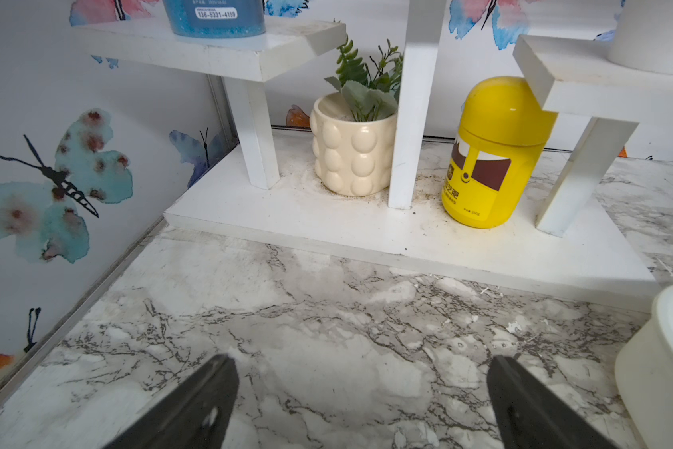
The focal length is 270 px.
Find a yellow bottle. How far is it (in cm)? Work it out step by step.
Location: (505, 126)
Edges: (457, 134), (532, 169)
Apparent span = √((532 − 457)² + (169 − 134)²) = 83 px
True span ≈ 6.7 cm
Distance from the camera = focal length × true span / apparent span = 270 × 6.7 / 83 = 21.8 cm
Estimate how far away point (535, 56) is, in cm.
18.6
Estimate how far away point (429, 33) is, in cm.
18.9
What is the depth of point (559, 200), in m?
0.249
